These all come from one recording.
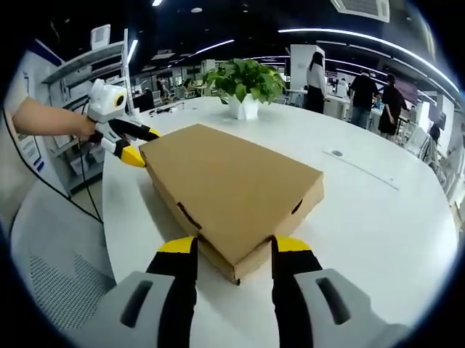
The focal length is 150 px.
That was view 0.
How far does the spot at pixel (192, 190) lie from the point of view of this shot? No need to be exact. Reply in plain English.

Close to 15 cm.

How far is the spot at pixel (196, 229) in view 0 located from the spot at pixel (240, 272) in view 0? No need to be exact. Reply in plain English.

Estimated: 5 cm.

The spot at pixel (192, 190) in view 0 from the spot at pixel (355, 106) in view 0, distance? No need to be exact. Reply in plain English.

About 286 cm.

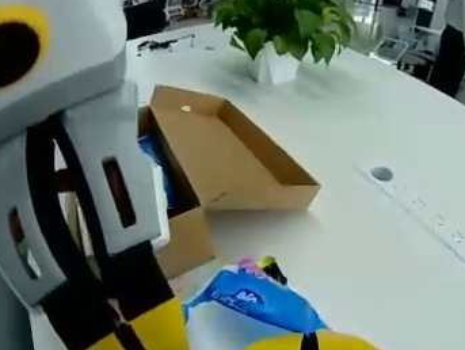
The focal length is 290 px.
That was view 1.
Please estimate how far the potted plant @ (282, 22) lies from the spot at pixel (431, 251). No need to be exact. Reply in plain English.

I get 59 cm.

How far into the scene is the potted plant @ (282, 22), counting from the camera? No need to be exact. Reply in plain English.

The depth is 61 cm.

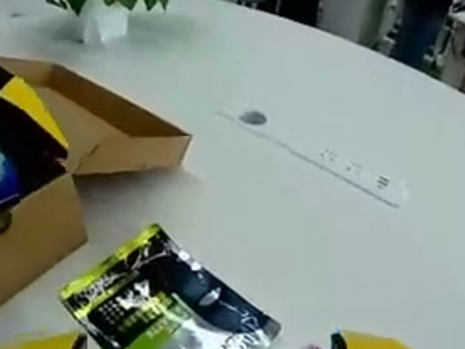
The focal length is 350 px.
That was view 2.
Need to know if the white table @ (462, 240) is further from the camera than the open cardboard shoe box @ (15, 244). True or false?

true

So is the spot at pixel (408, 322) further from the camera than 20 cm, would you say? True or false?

true

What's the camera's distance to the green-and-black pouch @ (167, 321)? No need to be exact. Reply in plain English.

The camera is 27 cm from the green-and-black pouch @ (167, 321).

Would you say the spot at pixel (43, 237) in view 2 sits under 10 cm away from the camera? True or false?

false

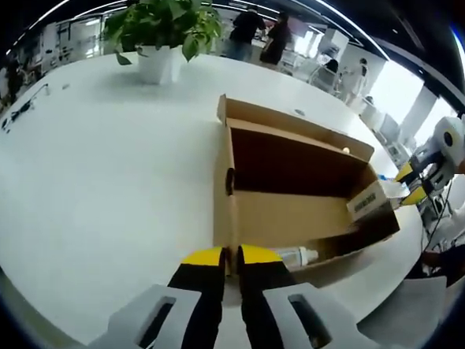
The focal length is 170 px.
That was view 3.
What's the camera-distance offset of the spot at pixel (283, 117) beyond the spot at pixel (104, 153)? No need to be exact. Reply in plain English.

12 cm farther.

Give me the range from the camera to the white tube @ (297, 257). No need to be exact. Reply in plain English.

Somewhere near 17 cm.

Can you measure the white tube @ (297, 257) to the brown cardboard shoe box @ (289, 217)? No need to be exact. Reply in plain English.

That's roughly 7 cm.

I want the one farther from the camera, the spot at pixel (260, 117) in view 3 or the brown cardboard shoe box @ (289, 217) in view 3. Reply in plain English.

The spot at pixel (260, 117) in view 3 is the more distant one.

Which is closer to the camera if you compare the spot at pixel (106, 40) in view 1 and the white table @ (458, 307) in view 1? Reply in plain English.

Going with the spot at pixel (106, 40) in view 1.

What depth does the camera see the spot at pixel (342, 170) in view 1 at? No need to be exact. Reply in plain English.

Roughly 45 cm from the viewpoint.

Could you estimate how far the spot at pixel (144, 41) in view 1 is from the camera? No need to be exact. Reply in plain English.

The camera is 145 cm from the spot at pixel (144, 41) in view 1.

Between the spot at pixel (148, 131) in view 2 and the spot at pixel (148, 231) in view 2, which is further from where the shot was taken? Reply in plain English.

The more distant is the spot at pixel (148, 131) in view 2.

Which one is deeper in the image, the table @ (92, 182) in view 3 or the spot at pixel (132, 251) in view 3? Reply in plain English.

The table @ (92, 182) in view 3, by depth.

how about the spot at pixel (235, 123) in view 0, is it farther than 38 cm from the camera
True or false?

true

